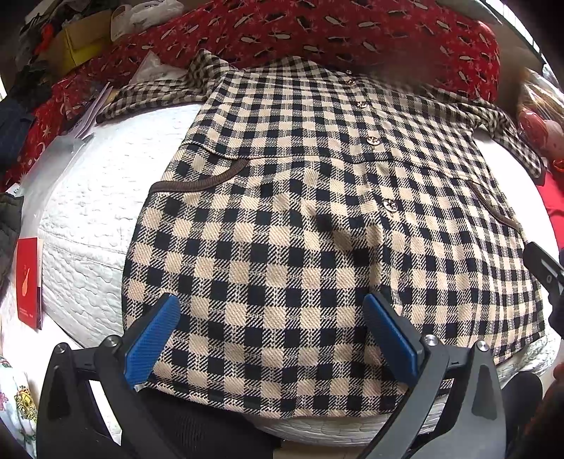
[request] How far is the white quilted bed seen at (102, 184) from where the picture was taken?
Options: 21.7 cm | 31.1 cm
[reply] 21.7 cm
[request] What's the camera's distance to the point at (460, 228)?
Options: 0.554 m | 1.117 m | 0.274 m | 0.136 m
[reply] 0.136 m
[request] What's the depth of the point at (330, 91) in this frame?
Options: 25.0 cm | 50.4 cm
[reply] 25.0 cm
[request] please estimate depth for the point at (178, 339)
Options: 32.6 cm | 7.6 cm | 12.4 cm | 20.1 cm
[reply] 12.4 cm
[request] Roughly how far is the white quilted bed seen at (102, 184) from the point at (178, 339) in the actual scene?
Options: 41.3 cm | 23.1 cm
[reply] 23.1 cm
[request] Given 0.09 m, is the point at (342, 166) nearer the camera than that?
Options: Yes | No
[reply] No
